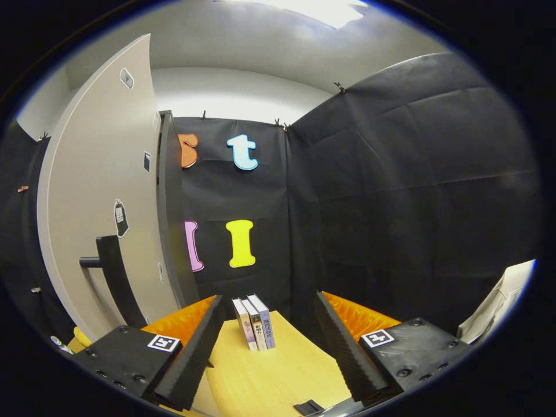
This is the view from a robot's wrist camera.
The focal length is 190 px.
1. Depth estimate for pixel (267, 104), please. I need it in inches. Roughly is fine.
The camera is separated from pixel (267, 104) by 49 in.
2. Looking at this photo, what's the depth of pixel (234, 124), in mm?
Looking through the camera, pixel (234, 124) is about 1068 mm away.
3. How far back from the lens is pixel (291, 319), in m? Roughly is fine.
Pixel (291, 319) has a depth from the camera of 1.08 m.
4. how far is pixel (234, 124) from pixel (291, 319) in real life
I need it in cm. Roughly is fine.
Straight-line distance, pixel (291, 319) to pixel (234, 124): 156 cm.
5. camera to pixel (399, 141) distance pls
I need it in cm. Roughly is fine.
The camera sees pixel (399, 141) at a depth of 51 cm.
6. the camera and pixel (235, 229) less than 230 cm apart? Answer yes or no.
yes
